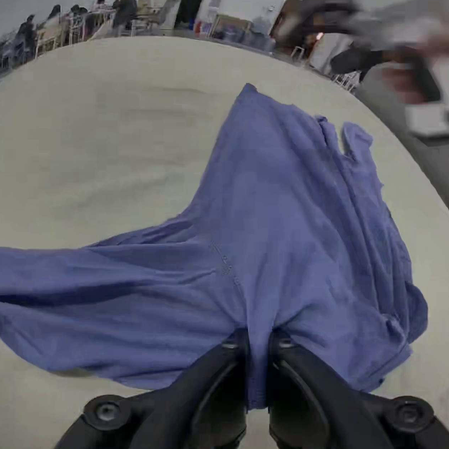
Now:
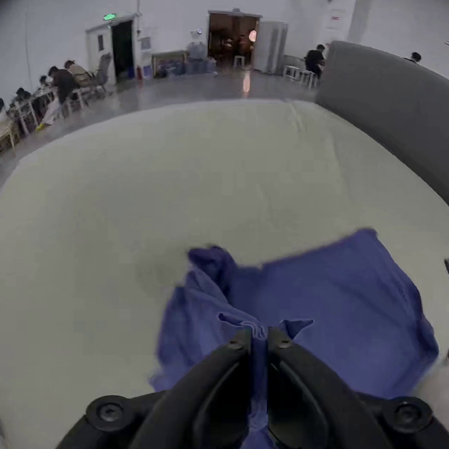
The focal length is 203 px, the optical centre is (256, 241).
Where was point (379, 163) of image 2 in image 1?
[402, 161]
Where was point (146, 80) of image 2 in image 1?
[201, 37]
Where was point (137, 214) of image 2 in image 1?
[115, 87]
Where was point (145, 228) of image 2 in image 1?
[112, 96]
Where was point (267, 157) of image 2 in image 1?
[282, 95]
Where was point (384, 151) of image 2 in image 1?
[410, 158]
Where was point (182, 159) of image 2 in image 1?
[191, 68]
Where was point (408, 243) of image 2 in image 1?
[418, 237]
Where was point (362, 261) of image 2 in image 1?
[360, 216]
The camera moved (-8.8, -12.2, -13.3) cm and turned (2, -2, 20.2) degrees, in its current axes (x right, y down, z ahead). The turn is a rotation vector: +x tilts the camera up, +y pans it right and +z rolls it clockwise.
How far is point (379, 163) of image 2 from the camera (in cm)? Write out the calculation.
In image 1: (402, 161)
Lens distortion: too large to triangulate
Depth ~ 72.3 cm
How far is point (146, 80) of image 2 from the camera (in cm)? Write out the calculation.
In image 1: (201, 37)
Lens distortion: too large to triangulate
Depth ~ 383.9 cm
